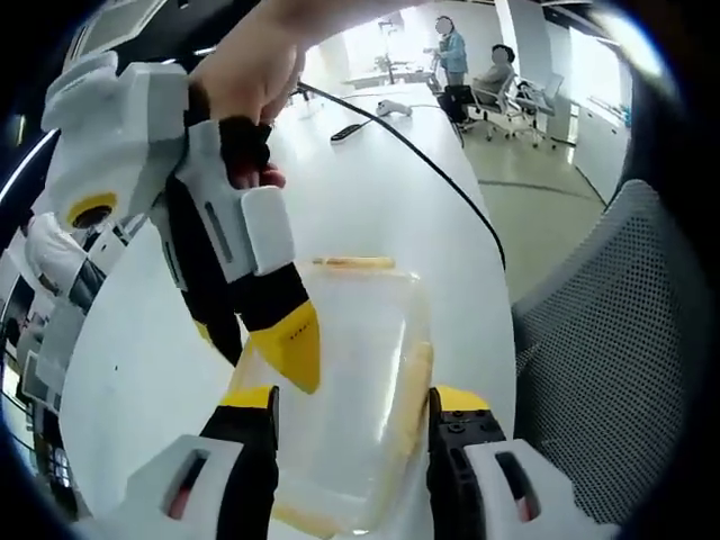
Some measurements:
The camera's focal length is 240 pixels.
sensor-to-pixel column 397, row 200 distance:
13.0 inches
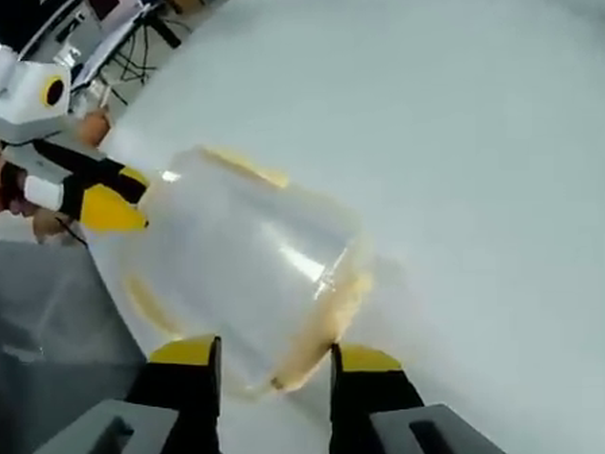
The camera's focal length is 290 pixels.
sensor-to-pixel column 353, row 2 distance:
13.7 inches
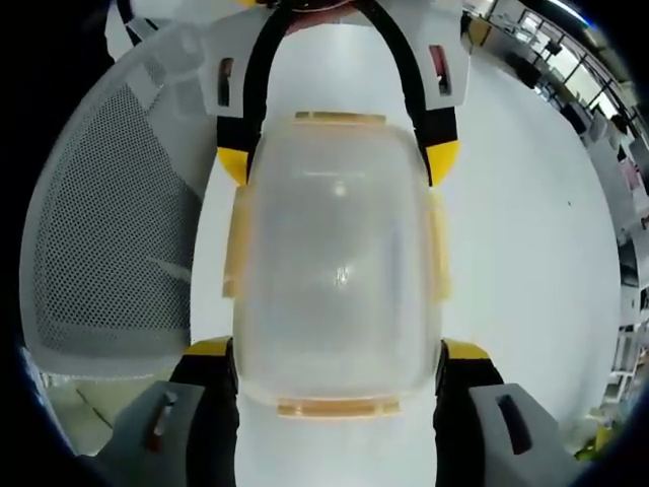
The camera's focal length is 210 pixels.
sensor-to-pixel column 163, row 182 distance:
7.0 inches
